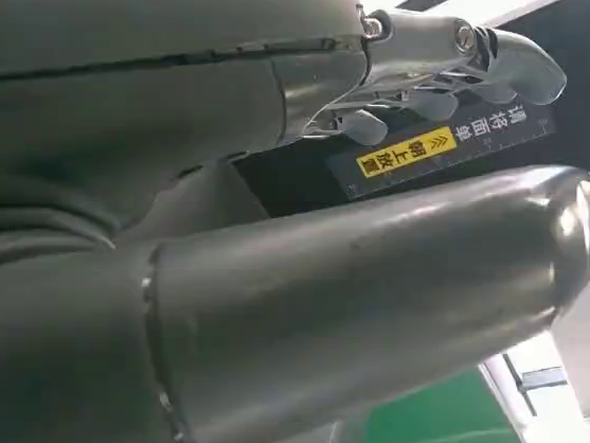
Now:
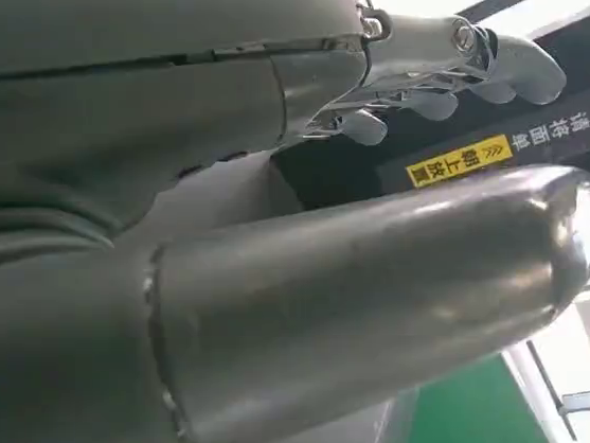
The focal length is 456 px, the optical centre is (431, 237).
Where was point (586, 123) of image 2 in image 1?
[523, 115]
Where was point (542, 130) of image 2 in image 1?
[483, 122]
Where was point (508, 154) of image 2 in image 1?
[453, 144]
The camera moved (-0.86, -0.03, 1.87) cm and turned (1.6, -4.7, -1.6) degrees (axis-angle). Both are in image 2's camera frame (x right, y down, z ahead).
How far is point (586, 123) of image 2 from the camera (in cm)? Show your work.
Match in image 1: (523, 115)
Lens distortion: small
With the camera's turn undone = (523, 115) rotated by (-1.6, 4.7, 1.6) degrees = (565, 129)
Parallax in x = 565 - 586 = -21 px
Pixels from centre = 565 - 431 = 134 px
Depth = (focal length * move right - pixels from centre * move ahead) / parallax = (456 * (-0.86) - 134 * 1.87) / (-21) = (-392.16 - 250.58) / (-21) = -642.74 / (-21) = 30.6 cm
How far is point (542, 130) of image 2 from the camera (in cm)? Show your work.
Match in image 1: (483, 122)
Lens distortion: small
With the camera's turn undone = (483, 122) rotated by (-1.6, 4.7, 1.6) degrees = (524, 136)
Parallax in x = 524 - 542 = -18 px
Pixels from centre = 524 - 431 = 93 px
Depth = (focal length * move right - pixels from centre * move ahead) / parallax = (456 * (-0.86) - 93 * 1.87) / (-18) = (-392.16 - 173.91) / (-18) = -566.07 / (-18) = 31.4 cm
